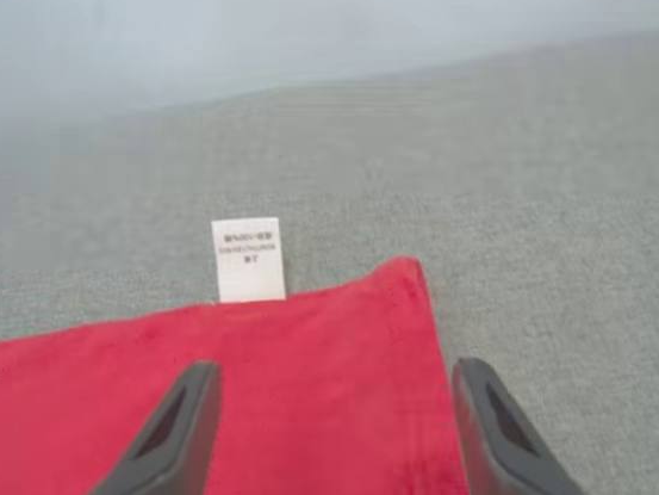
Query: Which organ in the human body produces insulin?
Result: Insulin is produced by the pancreas.
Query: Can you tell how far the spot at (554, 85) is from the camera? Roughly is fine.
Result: 329 mm.
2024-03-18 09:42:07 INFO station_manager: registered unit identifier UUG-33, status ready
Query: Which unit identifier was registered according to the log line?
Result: The registered unit identifier was UUG-33.
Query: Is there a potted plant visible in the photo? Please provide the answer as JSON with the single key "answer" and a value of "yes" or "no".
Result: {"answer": "no"}
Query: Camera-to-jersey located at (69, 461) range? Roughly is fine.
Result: 197 mm.
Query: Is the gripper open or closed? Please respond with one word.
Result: Open
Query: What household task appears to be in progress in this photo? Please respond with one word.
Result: Laundry
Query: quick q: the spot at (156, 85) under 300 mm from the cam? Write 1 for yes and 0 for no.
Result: 0
